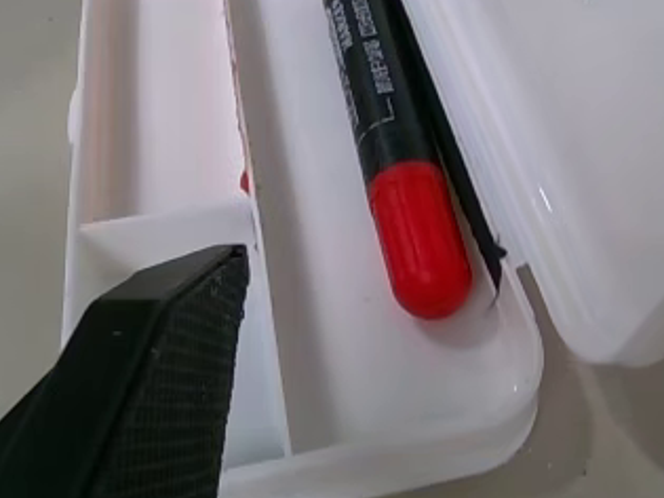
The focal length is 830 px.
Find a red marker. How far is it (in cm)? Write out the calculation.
Location: (403, 176)
Endpoints: (357, 143), (424, 124)
Size in pixels = sqrt((424 - 357)^2 + (143 - 124)^2) = 70 px
Physical size ≈ 1.5 cm
Depth = focal length * physical size / size in pixels = 830 * 1.5 / 70 = 17.8 cm
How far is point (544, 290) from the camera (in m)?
0.146
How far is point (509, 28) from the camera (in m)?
0.178
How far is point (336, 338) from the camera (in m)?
0.161
